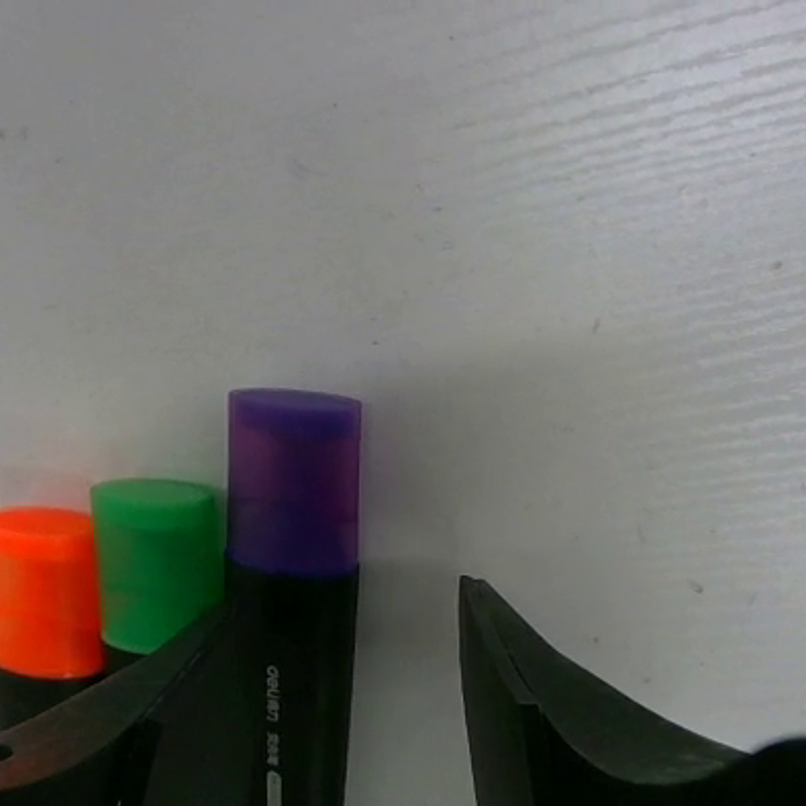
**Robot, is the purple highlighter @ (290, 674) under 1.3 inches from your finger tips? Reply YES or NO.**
YES

